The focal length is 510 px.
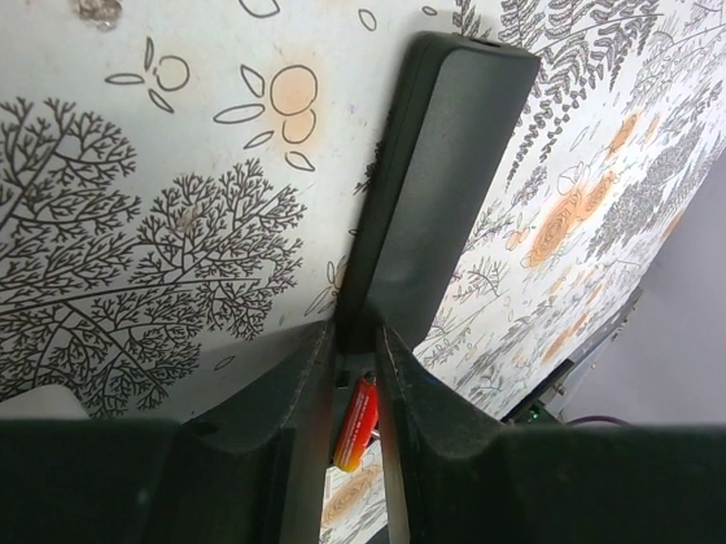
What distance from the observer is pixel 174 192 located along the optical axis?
88mm

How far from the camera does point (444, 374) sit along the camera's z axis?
25.8 centimetres

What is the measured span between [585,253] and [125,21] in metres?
0.32

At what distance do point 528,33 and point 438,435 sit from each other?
0.12 meters

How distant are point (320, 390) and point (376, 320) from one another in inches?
1.96

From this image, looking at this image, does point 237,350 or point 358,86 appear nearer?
point 358,86

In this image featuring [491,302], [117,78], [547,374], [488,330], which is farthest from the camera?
[547,374]

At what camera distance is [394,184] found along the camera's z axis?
12.2 centimetres

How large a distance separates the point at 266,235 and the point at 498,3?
0.08 m

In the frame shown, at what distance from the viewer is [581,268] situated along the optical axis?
0.35 metres

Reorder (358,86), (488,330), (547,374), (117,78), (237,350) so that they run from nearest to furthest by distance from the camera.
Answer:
(117,78) < (358,86) < (237,350) < (488,330) < (547,374)

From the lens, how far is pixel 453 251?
0.510 feet

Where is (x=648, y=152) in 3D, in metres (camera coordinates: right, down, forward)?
(0.171, -0.072, 0.304)

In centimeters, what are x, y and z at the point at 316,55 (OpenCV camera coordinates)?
(-0.9, -4.0, 9.4)

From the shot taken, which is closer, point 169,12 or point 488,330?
point 169,12

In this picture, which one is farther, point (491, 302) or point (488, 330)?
point (488, 330)

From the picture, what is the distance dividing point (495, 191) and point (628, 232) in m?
0.26

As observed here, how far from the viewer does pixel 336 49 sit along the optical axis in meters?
0.10

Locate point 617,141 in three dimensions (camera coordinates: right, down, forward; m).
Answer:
(0.125, -0.064, 0.250)

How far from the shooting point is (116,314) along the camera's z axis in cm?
9.4

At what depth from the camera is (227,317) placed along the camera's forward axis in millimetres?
117

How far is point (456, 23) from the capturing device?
0.382 ft

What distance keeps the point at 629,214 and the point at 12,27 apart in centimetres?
37.7
